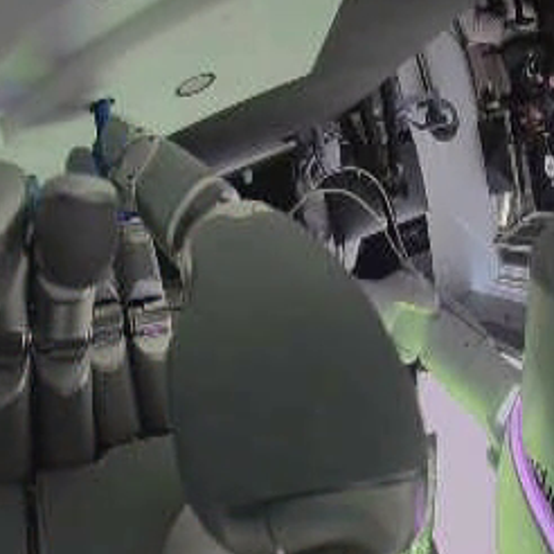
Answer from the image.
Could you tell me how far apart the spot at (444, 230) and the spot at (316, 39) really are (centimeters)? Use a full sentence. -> Measured in 3D, the distance from the spot at (444, 230) to the spot at (316, 39) is 323.9 centimeters.
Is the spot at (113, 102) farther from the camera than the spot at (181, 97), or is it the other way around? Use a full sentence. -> As for the spot at (113, 102) and the spot at (181, 97), the farther away is the spot at (181, 97).
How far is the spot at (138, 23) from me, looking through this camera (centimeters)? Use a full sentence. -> As far as I can tell, the spot at (138, 23) is 7.6 centimeters from the camera.
